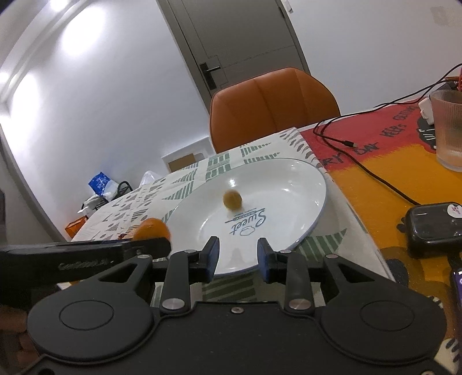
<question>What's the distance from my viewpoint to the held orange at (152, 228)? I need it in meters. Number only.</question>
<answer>0.198</answer>
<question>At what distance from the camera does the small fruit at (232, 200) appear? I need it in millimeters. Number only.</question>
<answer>296</answer>
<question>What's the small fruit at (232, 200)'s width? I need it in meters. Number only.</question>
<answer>0.026</answer>
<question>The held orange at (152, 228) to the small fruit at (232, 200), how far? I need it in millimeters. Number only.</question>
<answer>127</answer>
